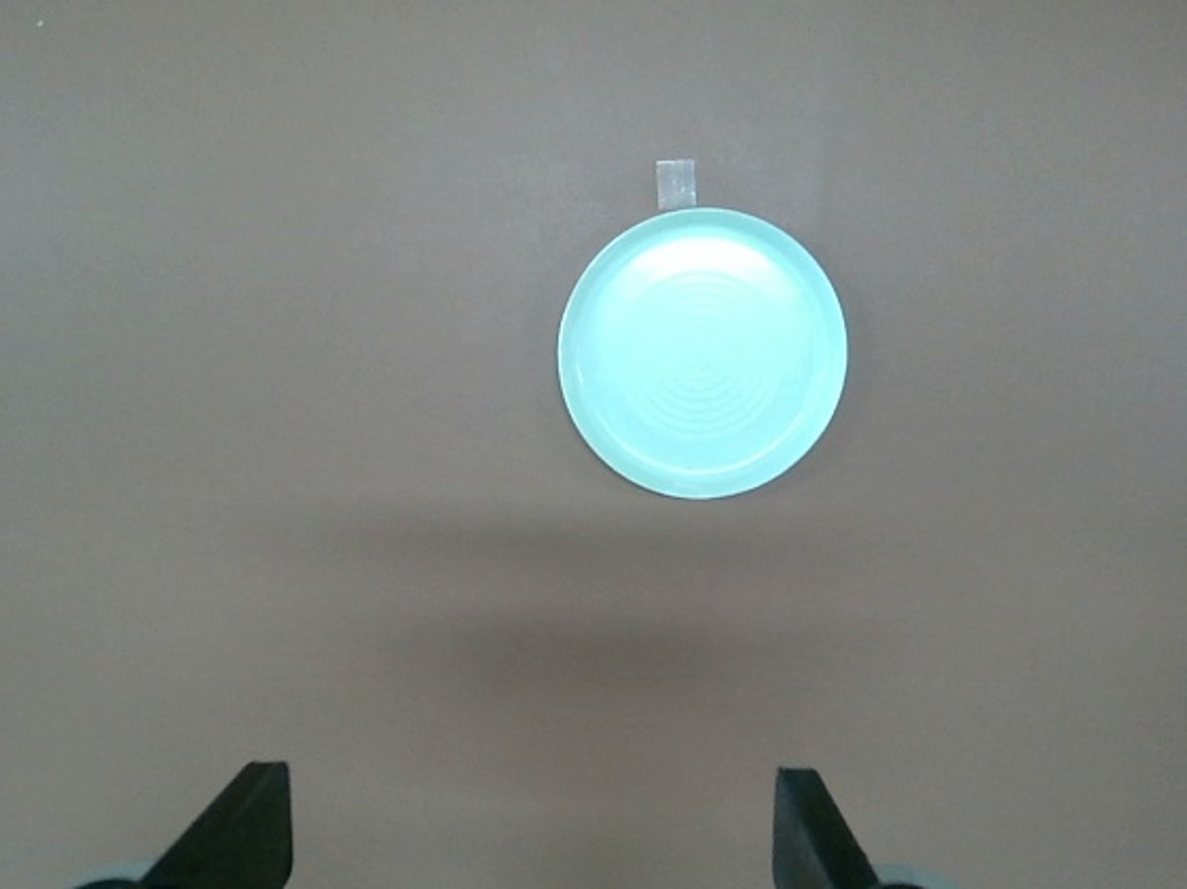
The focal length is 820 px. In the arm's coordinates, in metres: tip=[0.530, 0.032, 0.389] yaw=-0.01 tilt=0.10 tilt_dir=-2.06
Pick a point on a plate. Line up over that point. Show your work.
Plate: pixel (703, 337)
Where the gripper would land: (599, 461)
Gap right in the image ≈ 0.068 m
Gap up in the image ≈ 0.082 m
Image right, in the arm's axes = (cos(yaw), sin(yaw)) = (cos(-0.01), sin(-0.01)) = (1.000, -0.010)
Image up, in the arm's axes = (-sin(yaw), cos(yaw)) = (0.010, 1.000)
Move = gap right × image right + gap up × image up = 0.068 × (1.000, -0.010) + 0.082 × (0.010, 1.000) = (0.069, 0.081) m
New position = tip + move = (0.530, 0.032) + (0.069, 0.081) = (0.599, 0.113) m
Length of the move = √(0.069² + 0.081²) = 0.106 m
Lined up before moving (within 0.02 m)? 0.106 ≥ 0.02, so no
